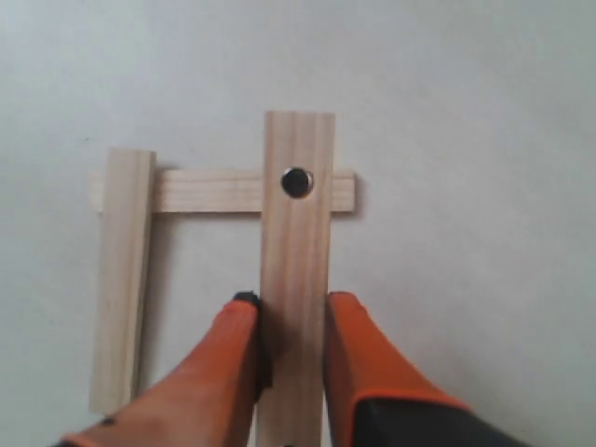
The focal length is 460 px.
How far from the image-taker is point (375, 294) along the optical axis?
0.19 m

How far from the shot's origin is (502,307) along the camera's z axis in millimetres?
191

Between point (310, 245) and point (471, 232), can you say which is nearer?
point (310, 245)

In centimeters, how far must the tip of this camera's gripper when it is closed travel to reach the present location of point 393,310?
8.3

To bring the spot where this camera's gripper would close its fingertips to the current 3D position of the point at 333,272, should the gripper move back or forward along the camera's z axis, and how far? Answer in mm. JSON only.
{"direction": "forward", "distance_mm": 72}

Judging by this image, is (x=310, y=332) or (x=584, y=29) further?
(x=584, y=29)

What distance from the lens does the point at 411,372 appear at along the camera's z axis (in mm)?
75

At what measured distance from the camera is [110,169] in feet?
0.60

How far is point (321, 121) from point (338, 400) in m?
0.06

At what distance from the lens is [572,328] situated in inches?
7.51

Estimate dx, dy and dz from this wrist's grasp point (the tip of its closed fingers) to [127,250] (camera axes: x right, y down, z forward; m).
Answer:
(-0.067, -0.013, 0.063)

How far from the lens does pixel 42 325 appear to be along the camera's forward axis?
0.19 m

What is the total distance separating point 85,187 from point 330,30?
12.3cm

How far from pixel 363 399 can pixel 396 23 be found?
170mm

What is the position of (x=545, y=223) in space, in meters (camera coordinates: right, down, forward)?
(0.103, 0.009, 0.192)

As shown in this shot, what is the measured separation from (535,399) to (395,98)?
0.14 metres

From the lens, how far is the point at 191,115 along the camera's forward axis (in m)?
0.20

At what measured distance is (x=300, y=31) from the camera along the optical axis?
0.20 m

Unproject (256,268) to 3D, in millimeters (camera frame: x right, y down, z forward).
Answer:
(-17, 27, 192)

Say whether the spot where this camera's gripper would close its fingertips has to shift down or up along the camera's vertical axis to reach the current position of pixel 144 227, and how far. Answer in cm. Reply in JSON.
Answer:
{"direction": "up", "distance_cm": 2.2}

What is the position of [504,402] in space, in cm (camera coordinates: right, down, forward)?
(8.5, 8.2, 19.0)

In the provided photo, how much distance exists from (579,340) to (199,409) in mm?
183

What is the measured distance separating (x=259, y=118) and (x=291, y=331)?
11.9 cm

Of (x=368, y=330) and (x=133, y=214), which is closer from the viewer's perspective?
(x=368, y=330)

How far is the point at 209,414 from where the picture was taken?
0.203ft
